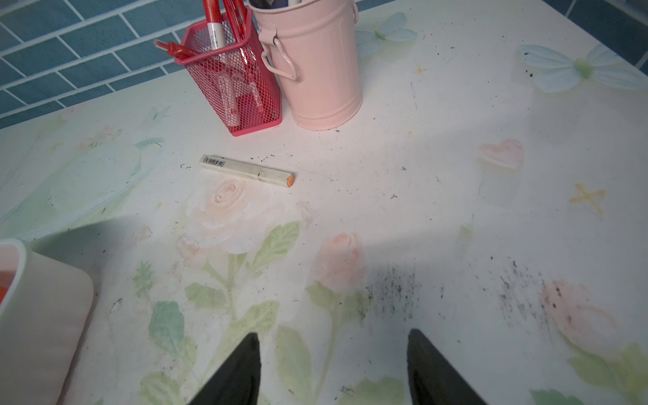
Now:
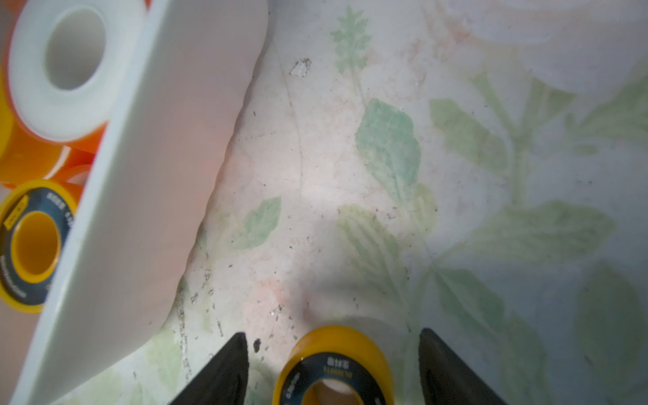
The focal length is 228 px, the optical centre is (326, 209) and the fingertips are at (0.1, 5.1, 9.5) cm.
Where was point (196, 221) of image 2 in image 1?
out of view
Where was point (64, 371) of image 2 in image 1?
out of view
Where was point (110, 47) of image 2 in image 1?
out of view
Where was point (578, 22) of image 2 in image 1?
[241, 223]
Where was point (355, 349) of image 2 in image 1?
out of view
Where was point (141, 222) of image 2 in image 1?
out of view
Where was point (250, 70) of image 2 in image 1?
[82, 322]
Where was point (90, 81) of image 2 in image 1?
out of view
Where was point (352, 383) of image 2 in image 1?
out of view
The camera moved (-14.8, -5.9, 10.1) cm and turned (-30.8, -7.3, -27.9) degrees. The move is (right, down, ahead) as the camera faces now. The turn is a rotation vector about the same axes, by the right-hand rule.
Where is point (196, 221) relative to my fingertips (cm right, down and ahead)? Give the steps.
Match in image 1: out of view, so can't triangulate
Estimated depth ≈ 12.2 cm
Right of the camera = (x − centre x) × depth / focal length = (196 − 326) × 12.2 / 228 = -7.0 cm
Down from the camera = (y − centre y) × depth / focal length = (221 − 209) × 12.2 / 228 = 0.6 cm
From the fingertips = (right, down, depth) − fingertips = (-7.0, 0.6, 12.2) − (0.1, 5.1, 9.5) = (-7.1, -4.5, 2.7) cm
Would the fingertips close on that exact spot? no
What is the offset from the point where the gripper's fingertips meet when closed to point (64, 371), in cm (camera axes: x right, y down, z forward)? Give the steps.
Match in image 1: out of view, so can't triangulate
Estimated depth ≈ 7.7 cm
Right of the camera ≈ -8.9 cm
Down from the camera ≈ 5.1 cm
From the fingertips = (right, down, depth) − fingertips = (-8.9, 5.1, 7.7) − (0.1, 5.1, 9.5) = (-9.0, 0.0, -1.8) cm
Would the fingertips close on that exact spot? no
